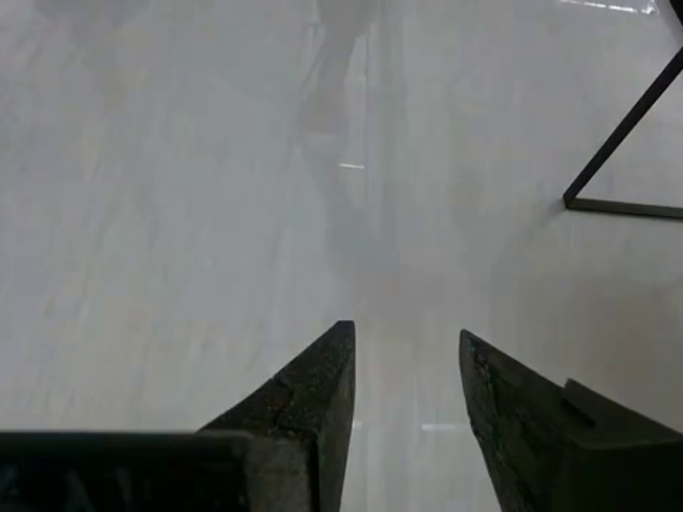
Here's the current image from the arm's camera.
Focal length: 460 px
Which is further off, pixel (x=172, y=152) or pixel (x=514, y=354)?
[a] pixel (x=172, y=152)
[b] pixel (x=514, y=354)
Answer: a
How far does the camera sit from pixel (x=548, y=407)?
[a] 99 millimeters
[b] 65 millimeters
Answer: b
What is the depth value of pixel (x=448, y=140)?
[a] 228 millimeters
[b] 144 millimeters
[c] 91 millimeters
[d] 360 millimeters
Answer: d
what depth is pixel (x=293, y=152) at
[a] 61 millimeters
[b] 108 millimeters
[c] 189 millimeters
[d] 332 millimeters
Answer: d
